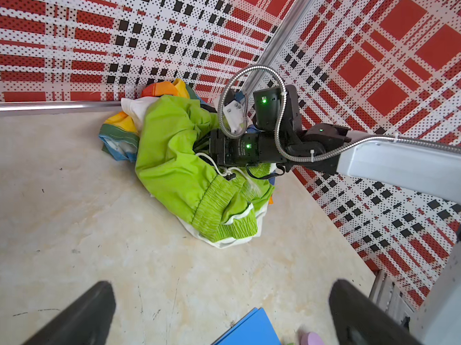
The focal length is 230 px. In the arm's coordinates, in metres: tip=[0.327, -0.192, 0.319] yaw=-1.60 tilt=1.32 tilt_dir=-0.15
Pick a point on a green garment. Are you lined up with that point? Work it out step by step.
Green garment: at (204, 198)
Going straight down, the gripper lands: below the image
Offset right in the image ~ 0.070 m
Offset up in the image ~ 0.222 m
Image right, in the arm's axes = (cos(yaw), sin(yaw)) = (cos(-1.60), sin(-1.60)) = (-0.029, -1.000)
Image up, in the arm's axes = (-sin(yaw), cos(yaw)) = (1.000, -0.029)
Move = offset right * image right + offset up * image up = 0.070 * (-0.029, -1.000) + 0.222 * (1.000, -0.029) = (0.220, -0.076) m
New position = tip + move = (0.327, -0.192) + (0.220, -0.076) = (0.547, -0.268) m
Length of the move = sqrt(0.220**2 + (-0.076)**2) = 0.233 m
Lined up (within 0.02 m)? 0.233 >= 0.02, so no
